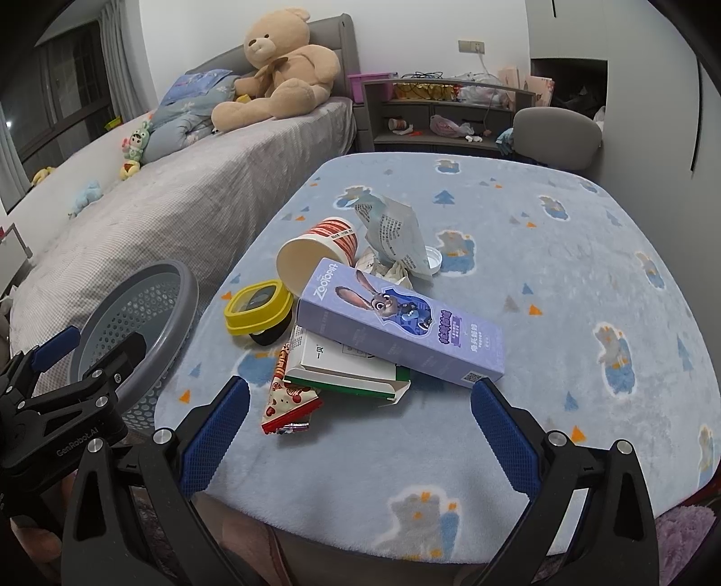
In this image, the depth of point (466, 82) is roughly 84 cm.
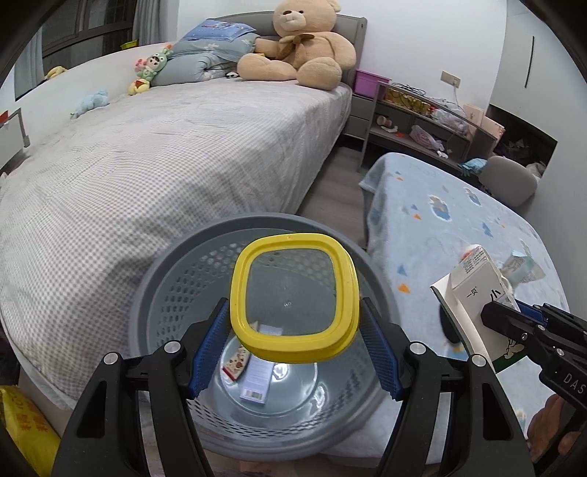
In this image, the depth of point (112, 255) is roughly 17 cm.
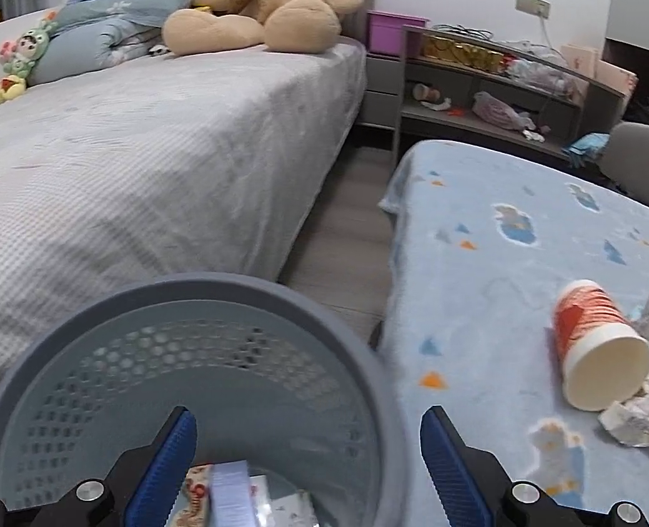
In this image, the depth of point (163, 459) is roughly 8 cm.
